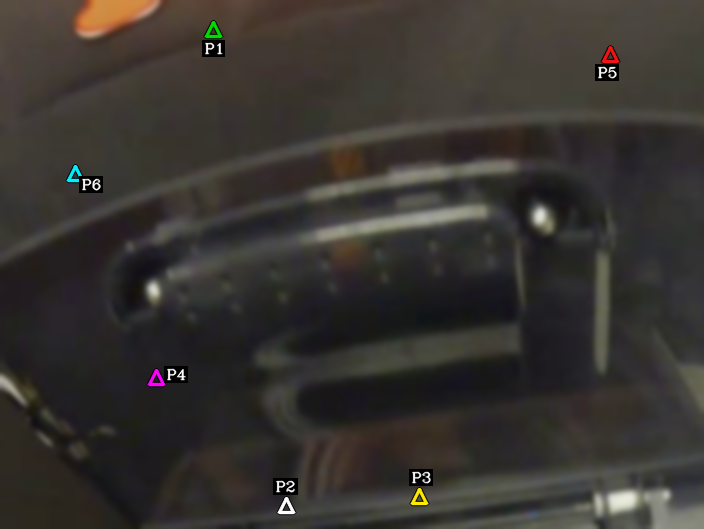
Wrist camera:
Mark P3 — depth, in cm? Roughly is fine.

28 centimeters

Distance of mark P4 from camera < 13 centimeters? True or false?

false

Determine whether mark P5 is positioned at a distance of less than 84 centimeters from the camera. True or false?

true

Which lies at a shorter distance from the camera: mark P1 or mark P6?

mark P1

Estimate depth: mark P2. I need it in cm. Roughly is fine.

30 centimeters

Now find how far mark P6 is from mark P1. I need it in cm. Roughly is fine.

31 centimeters

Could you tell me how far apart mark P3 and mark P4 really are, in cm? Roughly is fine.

15 centimeters

